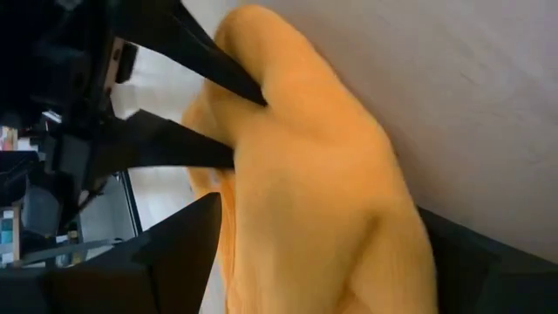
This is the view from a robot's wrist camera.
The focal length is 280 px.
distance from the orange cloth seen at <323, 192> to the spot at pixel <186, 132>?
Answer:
8.7 centimeters
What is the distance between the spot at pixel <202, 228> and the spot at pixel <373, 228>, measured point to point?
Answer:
4.9 centimeters
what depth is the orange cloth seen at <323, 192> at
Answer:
8.8 centimeters
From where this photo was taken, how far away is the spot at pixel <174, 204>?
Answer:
24.1 centimeters
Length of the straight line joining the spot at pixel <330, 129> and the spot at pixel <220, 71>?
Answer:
5.8 centimeters
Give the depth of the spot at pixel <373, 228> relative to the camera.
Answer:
8.1 centimeters
